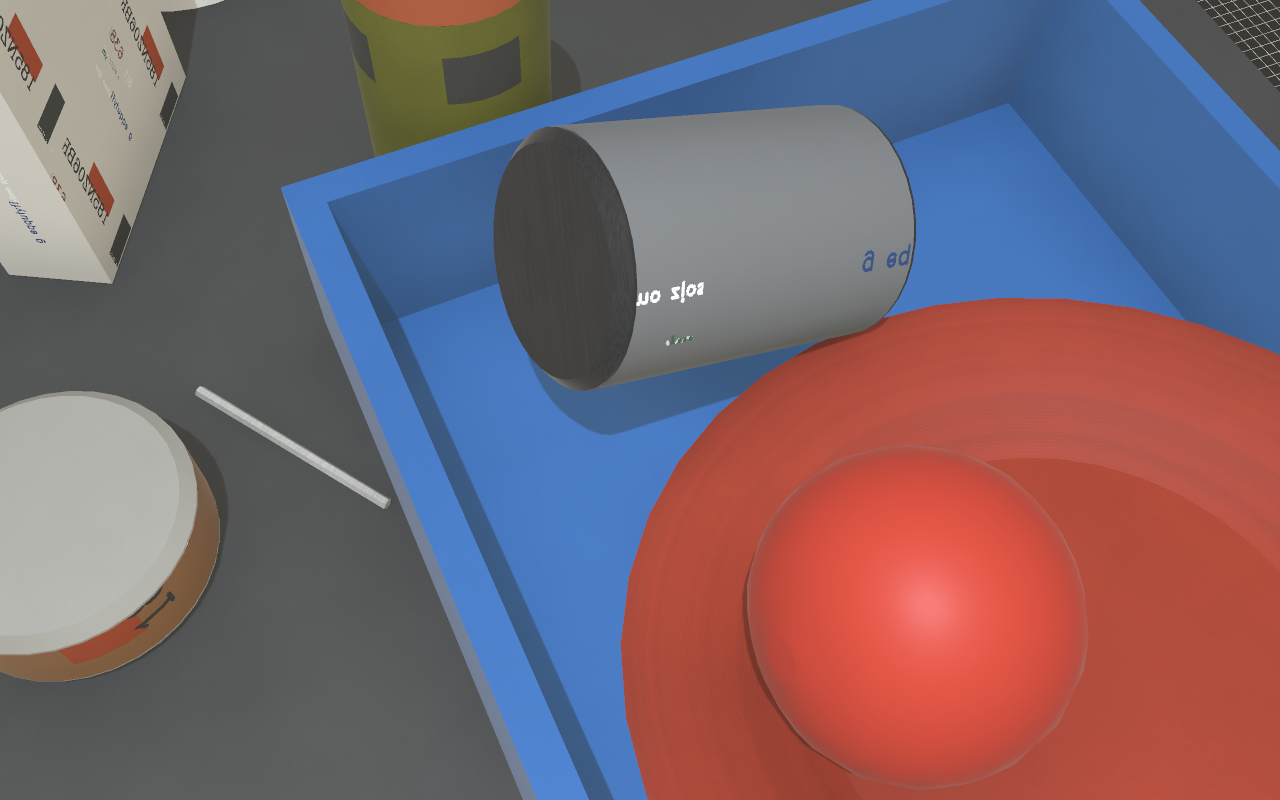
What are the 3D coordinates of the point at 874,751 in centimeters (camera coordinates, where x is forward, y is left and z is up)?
(27.0, -5.3, -8.0)

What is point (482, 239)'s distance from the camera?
1.346ft

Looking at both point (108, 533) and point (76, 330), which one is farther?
point (76, 330)

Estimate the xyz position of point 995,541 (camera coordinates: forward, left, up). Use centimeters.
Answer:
(26.4, -7.9, -3.1)

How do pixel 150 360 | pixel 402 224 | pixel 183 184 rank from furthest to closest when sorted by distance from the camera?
pixel 183 184 → pixel 150 360 → pixel 402 224

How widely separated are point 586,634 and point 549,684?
0.064 ft

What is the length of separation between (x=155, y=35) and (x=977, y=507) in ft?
1.16

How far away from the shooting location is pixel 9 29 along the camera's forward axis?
0.35 m

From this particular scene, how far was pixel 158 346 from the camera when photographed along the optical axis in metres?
0.42

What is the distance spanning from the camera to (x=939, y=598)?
258 mm

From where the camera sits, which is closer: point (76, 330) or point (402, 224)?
point (402, 224)

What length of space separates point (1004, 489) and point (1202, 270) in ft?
0.66

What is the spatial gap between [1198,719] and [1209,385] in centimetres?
10.8

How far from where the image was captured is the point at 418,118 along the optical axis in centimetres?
37.7

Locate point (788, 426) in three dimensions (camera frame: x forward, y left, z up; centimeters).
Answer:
(37.5, -4.7, -0.8)

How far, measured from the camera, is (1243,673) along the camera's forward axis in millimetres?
324

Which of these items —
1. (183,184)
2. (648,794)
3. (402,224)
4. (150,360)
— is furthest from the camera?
(183,184)

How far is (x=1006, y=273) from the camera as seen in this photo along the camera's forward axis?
17.70 inches

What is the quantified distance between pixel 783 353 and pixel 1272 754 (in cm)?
19.6

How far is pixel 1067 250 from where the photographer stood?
456mm

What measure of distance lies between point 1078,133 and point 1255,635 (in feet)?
0.70

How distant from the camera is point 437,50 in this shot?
35.1cm
